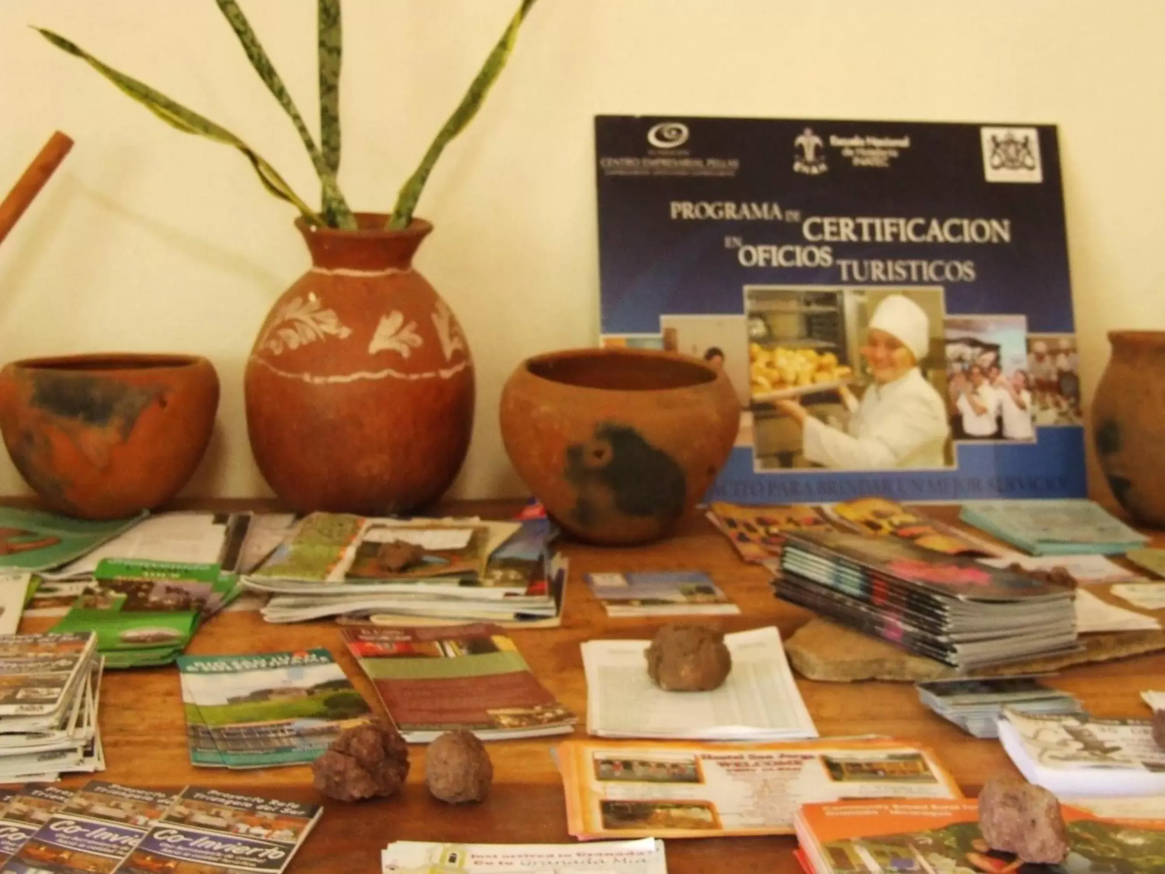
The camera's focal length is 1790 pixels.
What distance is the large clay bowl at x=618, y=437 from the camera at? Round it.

5 feet

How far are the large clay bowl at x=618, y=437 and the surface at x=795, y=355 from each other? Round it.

1 foot

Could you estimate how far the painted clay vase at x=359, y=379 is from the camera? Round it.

5 feet

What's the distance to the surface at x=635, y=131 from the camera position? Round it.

5 feet

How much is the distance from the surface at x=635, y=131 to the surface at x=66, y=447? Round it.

2 feet

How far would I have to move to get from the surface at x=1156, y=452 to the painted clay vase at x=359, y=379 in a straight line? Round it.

2 feet

